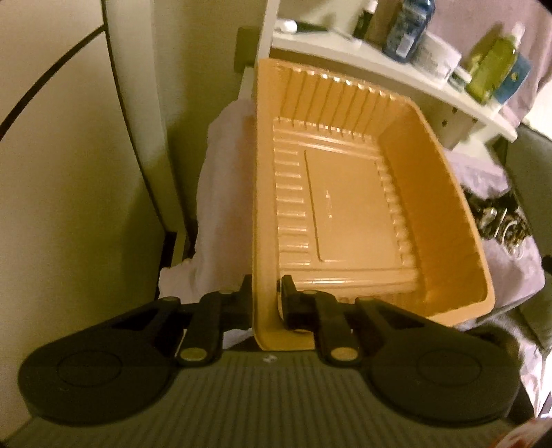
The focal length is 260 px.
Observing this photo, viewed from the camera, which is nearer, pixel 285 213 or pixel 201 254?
pixel 201 254

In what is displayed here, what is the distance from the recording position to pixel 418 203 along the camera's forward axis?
0.834ft

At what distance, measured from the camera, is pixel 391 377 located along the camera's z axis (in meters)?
0.047

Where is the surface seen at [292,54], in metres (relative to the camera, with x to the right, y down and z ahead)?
(0.029, -0.221, 0.288)

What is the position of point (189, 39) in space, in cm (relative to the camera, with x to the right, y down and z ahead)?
(-12.3, -27.9, 30.9)

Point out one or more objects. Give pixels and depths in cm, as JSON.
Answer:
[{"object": "ribbed orange plastic tray", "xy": [445, 193], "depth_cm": 22.1}]

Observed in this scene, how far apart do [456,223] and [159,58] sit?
0.465 metres

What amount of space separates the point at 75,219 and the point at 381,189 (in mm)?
389

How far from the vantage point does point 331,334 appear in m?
0.069

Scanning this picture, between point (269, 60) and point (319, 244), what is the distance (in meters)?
0.202

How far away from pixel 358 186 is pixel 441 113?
0.281 meters

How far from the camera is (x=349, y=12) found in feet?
0.843

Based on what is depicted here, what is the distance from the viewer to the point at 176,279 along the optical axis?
0.229 m

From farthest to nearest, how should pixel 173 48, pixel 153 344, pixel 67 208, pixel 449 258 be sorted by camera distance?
pixel 173 48 → pixel 67 208 → pixel 449 258 → pixel 153 344

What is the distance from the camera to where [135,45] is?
0.260m

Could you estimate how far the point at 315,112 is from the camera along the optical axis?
0.934 feet

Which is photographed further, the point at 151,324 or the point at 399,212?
the point at 399,212

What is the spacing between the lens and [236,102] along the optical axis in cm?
30.1
